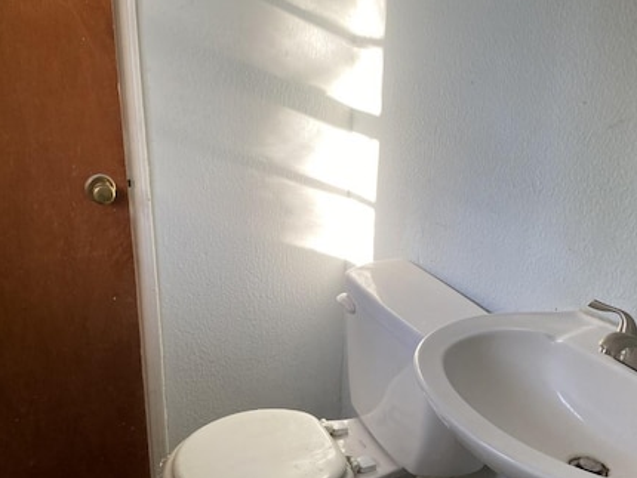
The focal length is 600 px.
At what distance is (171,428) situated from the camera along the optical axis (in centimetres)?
168

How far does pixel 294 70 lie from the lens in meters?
1.55

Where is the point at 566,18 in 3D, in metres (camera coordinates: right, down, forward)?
(0.43, -0.38, 1.06)

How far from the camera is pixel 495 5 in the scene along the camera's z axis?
3.90 feet

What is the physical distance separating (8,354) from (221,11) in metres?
0.98

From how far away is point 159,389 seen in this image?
1624 millimetres

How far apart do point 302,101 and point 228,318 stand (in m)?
0.63

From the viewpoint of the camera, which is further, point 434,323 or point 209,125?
point 209,125

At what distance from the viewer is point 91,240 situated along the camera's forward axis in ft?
4.72

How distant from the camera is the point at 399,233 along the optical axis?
1.54 meters

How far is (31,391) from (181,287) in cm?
45

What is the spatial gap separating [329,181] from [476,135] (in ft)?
1.66

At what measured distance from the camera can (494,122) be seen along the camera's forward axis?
4.02 ft

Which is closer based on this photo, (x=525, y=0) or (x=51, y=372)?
(x=525, y=0)

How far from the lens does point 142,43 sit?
1382mm

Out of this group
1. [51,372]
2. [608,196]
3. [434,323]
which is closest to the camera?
[608,196]

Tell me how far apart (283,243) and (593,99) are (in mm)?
877

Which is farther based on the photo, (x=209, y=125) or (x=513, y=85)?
(x=209, y=125)

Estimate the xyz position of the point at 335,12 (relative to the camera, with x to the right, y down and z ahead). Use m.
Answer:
(0.04, -0.59, 1.56)

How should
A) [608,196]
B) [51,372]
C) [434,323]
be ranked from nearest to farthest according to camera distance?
[608,196], [434,323], [51,372]

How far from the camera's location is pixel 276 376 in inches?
70.0

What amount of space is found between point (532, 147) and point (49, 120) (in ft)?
3.39

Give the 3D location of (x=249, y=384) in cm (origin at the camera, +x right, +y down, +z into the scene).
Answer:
(-20, 43, 174)
